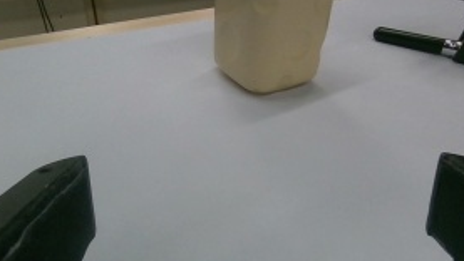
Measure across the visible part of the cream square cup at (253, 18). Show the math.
Actual span ~ 9.6 cm
Endpoints: (214, 17), (326, 21)
Apparent span = sqrt((326 - 214)**2 + (21 - 17)**2) = 112 px
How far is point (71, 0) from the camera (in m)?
1.35
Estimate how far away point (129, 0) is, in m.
1.48
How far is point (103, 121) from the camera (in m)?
0.28
